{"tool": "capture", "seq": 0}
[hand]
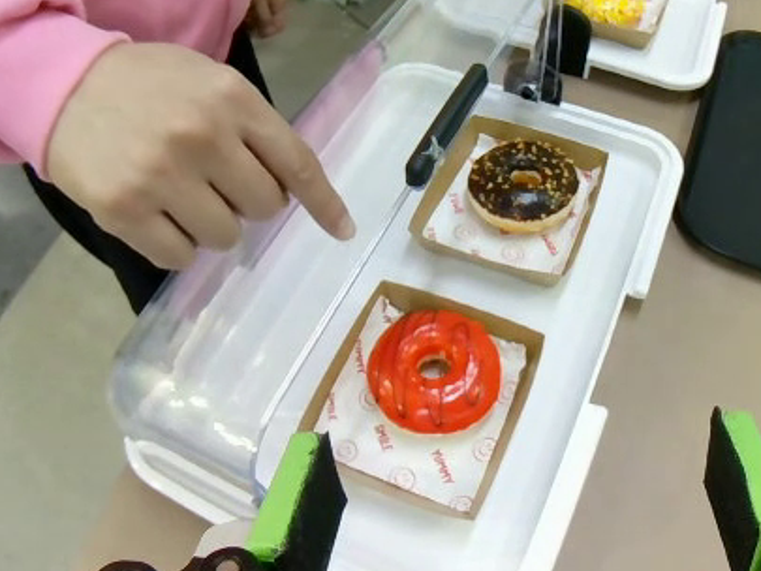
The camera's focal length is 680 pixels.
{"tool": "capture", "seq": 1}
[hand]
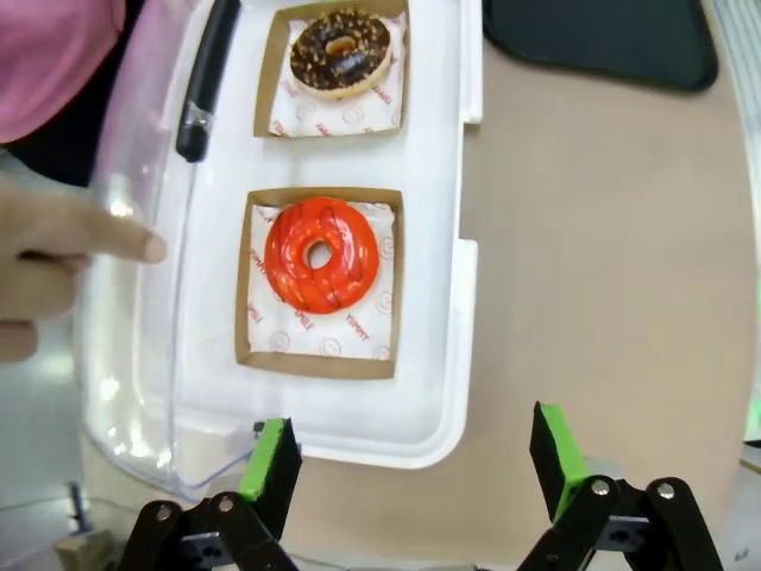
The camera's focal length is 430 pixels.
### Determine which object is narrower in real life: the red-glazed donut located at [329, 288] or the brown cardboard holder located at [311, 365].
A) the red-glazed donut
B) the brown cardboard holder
A

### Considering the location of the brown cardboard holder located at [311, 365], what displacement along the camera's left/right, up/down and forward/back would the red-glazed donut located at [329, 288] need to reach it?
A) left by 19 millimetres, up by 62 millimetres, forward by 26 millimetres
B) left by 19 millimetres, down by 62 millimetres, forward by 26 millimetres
B

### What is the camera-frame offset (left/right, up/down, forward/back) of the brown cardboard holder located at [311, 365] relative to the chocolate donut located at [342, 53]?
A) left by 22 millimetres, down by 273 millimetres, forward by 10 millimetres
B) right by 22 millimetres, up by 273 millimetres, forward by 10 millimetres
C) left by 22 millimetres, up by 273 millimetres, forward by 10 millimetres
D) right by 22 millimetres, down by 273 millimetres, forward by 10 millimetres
A

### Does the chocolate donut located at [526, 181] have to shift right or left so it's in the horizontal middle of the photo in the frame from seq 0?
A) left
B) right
A

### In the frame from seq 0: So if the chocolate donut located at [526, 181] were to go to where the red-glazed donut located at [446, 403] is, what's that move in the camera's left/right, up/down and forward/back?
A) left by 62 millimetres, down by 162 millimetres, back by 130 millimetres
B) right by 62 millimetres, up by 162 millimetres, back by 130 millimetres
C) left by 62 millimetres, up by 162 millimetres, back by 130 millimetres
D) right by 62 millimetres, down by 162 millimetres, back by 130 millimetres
A

